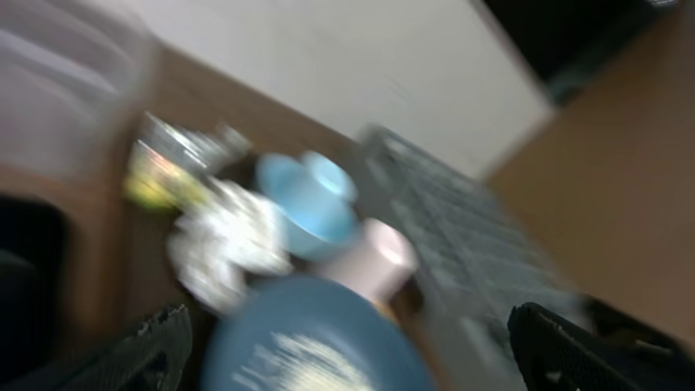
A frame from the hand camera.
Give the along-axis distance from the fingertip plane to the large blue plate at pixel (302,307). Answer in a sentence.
For the fingertips to be even with the large blue plate at pixel (302,307), the arm must advance 15.5cm.
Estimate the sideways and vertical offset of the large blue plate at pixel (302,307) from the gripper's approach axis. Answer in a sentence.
The alignment correction needed for the large blue plate at pixel (302,307) in gripper coordinates is 4.0cm to the left and 14.4cm down.
